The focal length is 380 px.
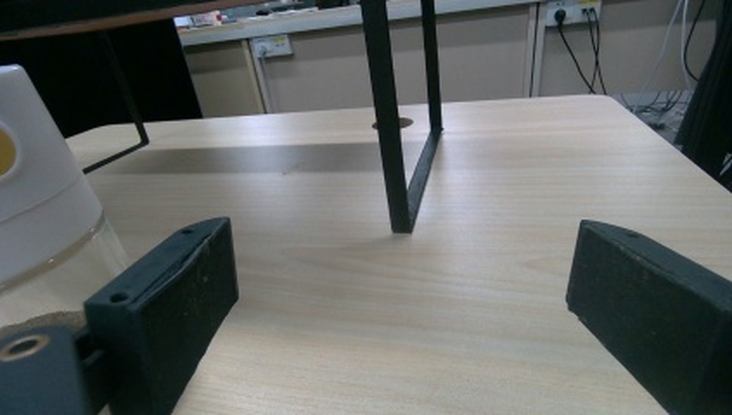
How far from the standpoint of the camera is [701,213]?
0.259 meters

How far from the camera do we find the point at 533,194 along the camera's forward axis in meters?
0.306

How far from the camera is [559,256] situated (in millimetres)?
235

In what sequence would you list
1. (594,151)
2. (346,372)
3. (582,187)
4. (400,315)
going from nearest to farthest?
1. (346,372)
2. (400,315)
3. (582,187)
4. (594,151)

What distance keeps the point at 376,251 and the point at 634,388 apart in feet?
0.510

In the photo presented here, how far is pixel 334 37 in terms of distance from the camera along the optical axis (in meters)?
1.498

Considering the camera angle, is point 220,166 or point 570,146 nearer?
point 570,146

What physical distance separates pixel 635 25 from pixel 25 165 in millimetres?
1650

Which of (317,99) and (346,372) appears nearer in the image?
(346,372)

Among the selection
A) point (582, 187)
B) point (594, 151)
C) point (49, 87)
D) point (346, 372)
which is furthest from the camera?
point (49, 87)

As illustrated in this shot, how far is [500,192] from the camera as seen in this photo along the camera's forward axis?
31.4 cm

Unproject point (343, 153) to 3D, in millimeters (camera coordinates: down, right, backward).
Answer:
(-64, -26, -441)

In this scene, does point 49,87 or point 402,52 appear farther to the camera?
point 402,52

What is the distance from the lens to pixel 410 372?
17.5cm

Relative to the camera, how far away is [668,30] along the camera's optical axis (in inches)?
49.28

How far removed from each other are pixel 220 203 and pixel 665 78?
5.244 feet

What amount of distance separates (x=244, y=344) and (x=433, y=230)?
149 mm

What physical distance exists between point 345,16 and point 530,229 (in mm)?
1407

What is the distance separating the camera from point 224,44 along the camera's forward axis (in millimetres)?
1615

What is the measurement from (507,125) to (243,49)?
146.7 cm

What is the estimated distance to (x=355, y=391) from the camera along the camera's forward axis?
170 millimetres

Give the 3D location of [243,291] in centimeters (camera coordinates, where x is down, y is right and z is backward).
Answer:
(5.4, -7.8, -23.9)

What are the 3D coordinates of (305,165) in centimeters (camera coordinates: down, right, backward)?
(-4.8, -6.8, -42.2)
